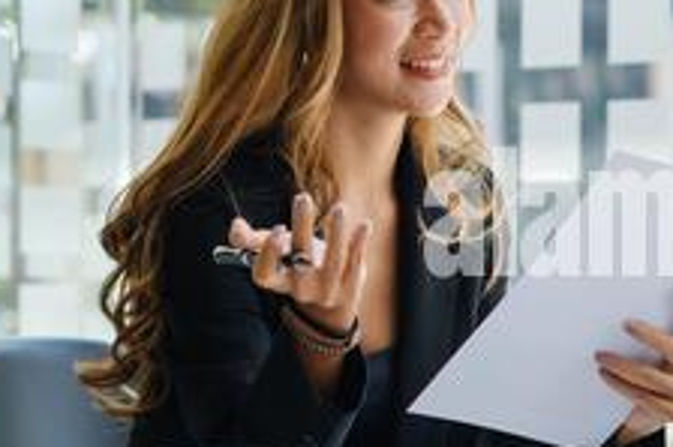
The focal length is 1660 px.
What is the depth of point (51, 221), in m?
4.062
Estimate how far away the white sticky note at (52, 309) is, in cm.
405.5
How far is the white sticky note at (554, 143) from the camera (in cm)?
339.8
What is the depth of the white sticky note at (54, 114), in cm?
406.6
